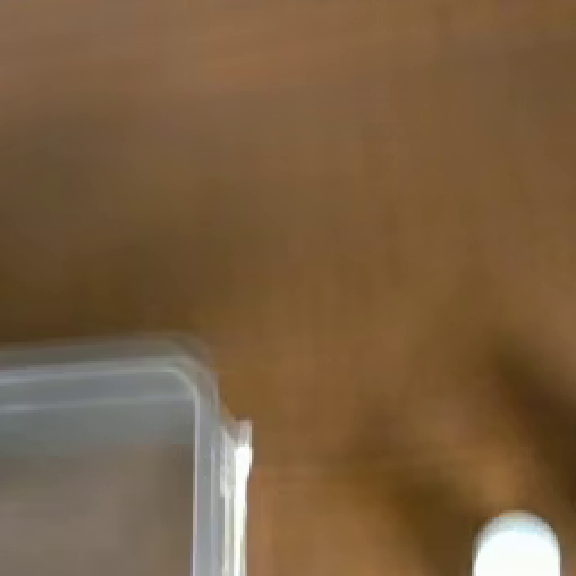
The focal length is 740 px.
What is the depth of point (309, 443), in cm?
39.8
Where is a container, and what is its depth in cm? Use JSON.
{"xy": [39, 466], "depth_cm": 41.1}
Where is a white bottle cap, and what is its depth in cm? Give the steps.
Location: (518, 547)
Edge pixels: (472, 571), (558, 571)
Size in the image = 558 − 472 = 86 px
Real size ≈ 3.0 cm
Depth = focal length × real size ÷ size in the image = 740 × 3.0 ÷ 86 = 25.8 cm
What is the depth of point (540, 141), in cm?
45.2
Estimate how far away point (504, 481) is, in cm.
37.7
